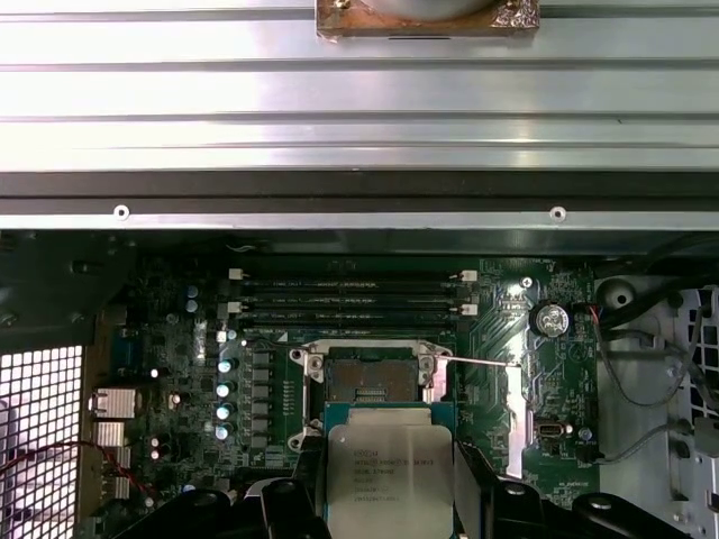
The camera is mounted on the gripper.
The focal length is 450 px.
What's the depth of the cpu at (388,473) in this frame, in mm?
150 millimeters or so.
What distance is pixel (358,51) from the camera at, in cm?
The depth is 32.2 centimeters.
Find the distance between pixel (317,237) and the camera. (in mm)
I'd say 265 millimeters.
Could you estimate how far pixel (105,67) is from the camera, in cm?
Maybe 32.9 centimeters.
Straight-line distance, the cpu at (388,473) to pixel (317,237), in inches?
I'd say 5.9 inches.
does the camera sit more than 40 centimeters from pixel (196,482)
No.
